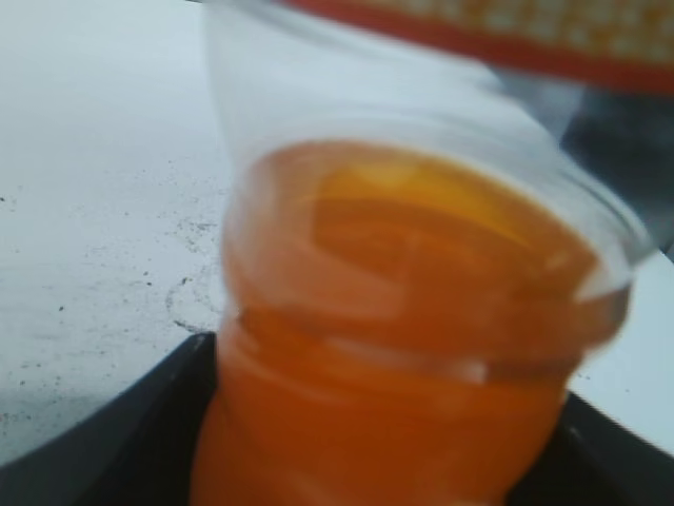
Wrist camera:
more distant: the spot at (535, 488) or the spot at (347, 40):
spot at (347, 40)
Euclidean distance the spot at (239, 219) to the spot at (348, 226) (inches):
2
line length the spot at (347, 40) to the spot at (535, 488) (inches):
12
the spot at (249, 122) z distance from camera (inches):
12
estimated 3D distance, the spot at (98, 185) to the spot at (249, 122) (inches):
4
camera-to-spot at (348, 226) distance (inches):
9
